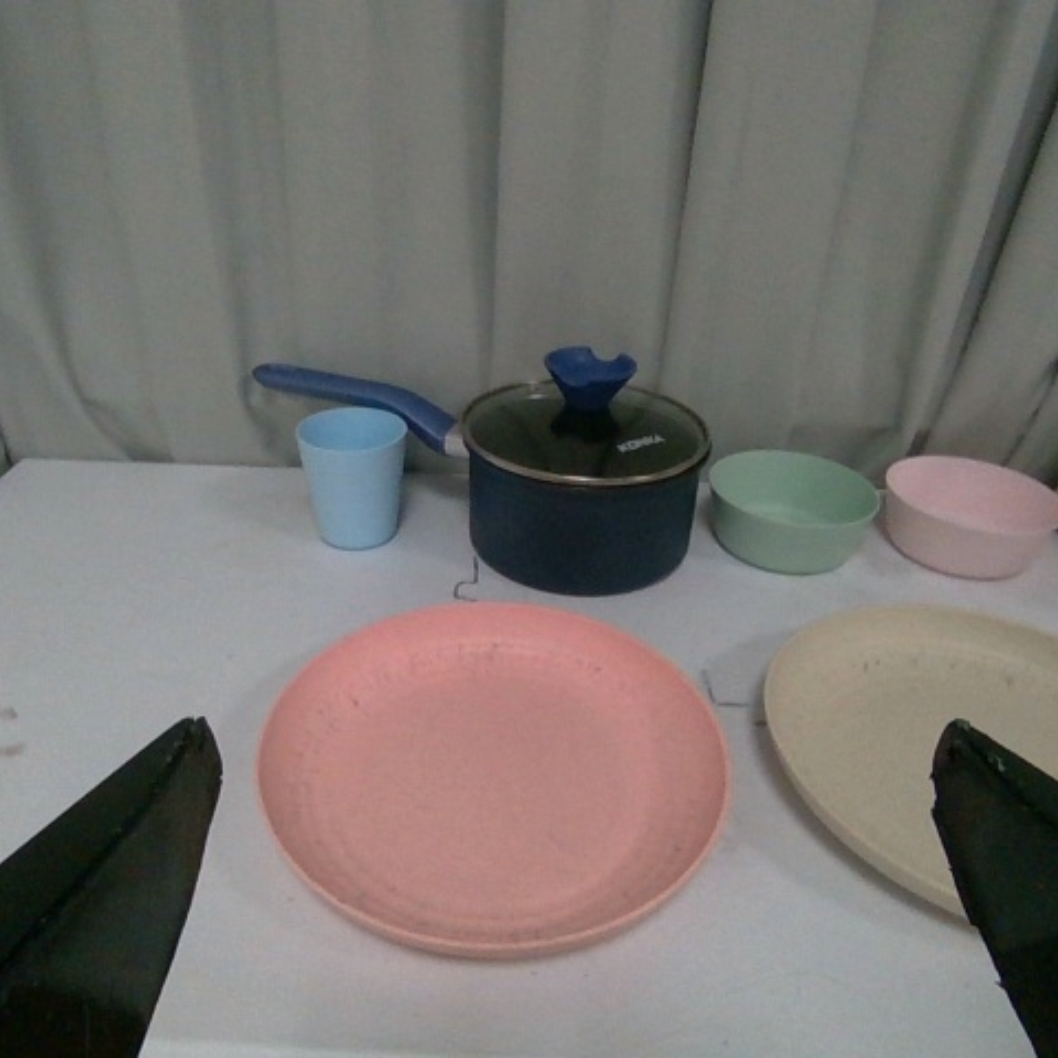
In the wrist camera image, does the pink plate located at <494, 776> need to be moved right or left to be at the beige plate located at <862, 693>?
=> right
Is a gripper opening of 40 cm wide enough to fit around the pink plate located at <494, 776>?
=> yep
